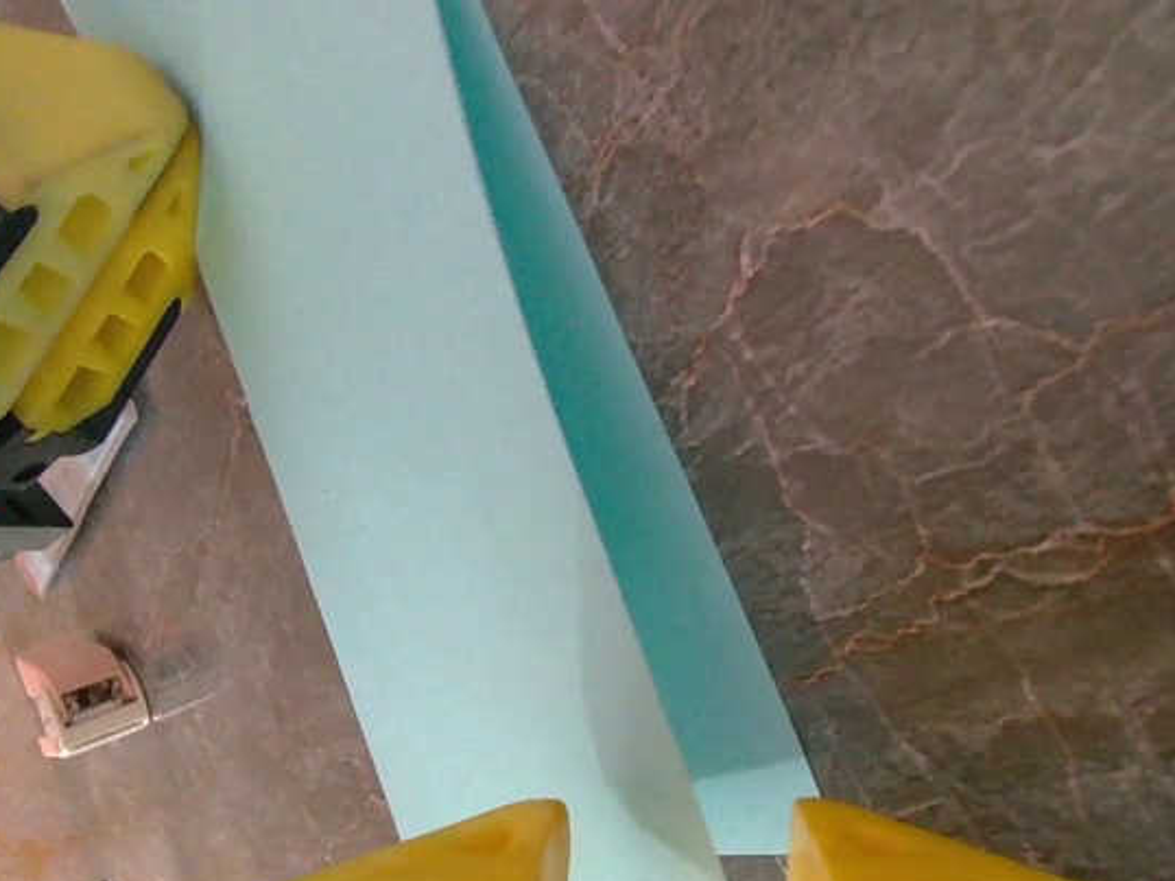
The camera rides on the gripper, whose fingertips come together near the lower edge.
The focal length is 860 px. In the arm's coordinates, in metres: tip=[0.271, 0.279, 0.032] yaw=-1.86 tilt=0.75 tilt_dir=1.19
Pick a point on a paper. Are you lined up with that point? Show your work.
Paper: pixel (488, 643)
Going straight down, the gripper lands at: (766, 772)
Offset right in the image ≈ -0.054 m
Offset up in the image ≈ -0.002 m
Image right, in the arm's axes = (cos(yaw), sin(yaw)) = (cos(-1.86), sin(-1.86)) = (-0.285, -0.958)
Image up, in the arm's axes = (-sin(yaw), cos(yaw)) = (0.958, -0.285)
Move = offset right * image right + offset up * image up = -0.054 * (-0.285, -0.958) + (-0.002) * (0.958, -0.285) = (0.013, 0.052) m
Target = tip + move = (0.271, 0.279) + (0.013, 0.052) = (0.284, 0.331) m
Length of the move = sqrt(0.013^2 + 0.052^2) = 0.054 m
Lined up (within 0.02 m)? 0.054 >= 0.02, so no
